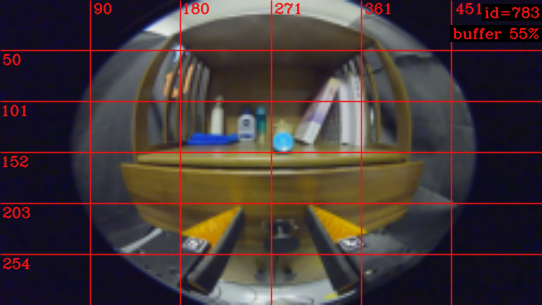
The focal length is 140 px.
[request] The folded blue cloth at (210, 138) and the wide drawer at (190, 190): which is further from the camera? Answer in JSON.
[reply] {"estimate": "folded blue cloth"}
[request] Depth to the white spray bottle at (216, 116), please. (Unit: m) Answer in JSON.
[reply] {"estimate_m": 0.435}
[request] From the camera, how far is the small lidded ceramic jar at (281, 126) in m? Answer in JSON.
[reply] {"estimate_m": 0.420}
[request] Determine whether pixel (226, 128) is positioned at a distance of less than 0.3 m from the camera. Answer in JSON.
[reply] {"estimate": false}
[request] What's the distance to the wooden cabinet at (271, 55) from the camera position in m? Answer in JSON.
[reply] {"estimate_m": 0.362}
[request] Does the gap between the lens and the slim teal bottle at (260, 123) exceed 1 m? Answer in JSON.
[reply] {"estimate": false}
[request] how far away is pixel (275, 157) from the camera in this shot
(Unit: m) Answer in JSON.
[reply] {"estimate_m": 0.162}
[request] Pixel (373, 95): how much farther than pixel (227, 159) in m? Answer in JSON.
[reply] {"estimate_m": 0.098}
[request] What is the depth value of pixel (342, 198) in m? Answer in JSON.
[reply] {"estimate_m": 0.153}
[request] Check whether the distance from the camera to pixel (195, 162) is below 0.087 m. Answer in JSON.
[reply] {"estimate": false}
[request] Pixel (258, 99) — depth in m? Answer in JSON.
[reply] {"estimate_m": 0.480}
